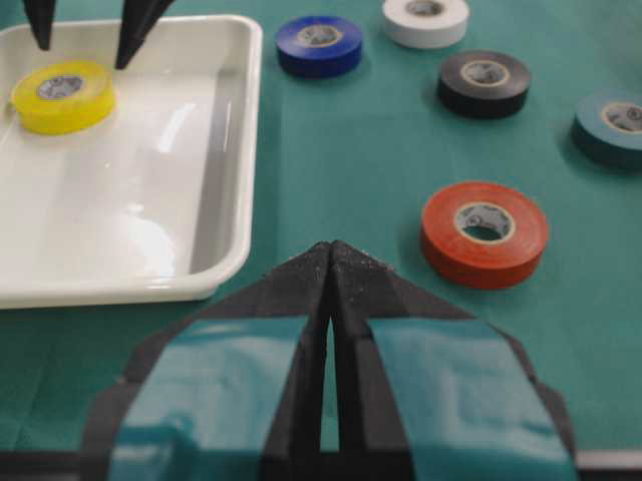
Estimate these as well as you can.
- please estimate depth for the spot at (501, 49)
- Somewhere near 58.5cm.
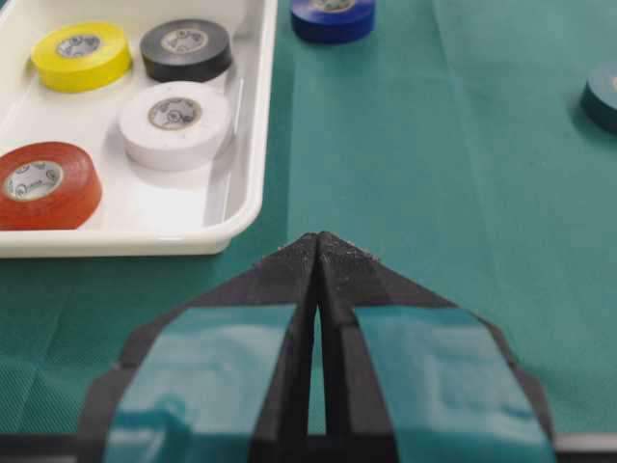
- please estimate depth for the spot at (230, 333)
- Somewhere near 8.6cm.
